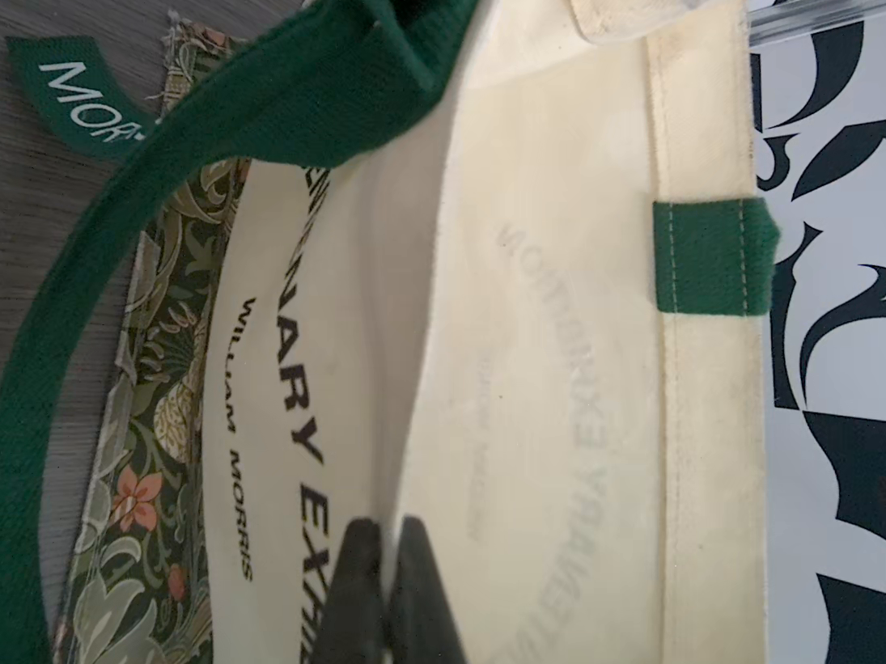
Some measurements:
Question: Is the canvas bag at (482, 361) right of the gripper or left of it?
Answer: right

Question: remaining end effector advance to the canvas bag at (482, 361)?
Answer: around 0.118 m

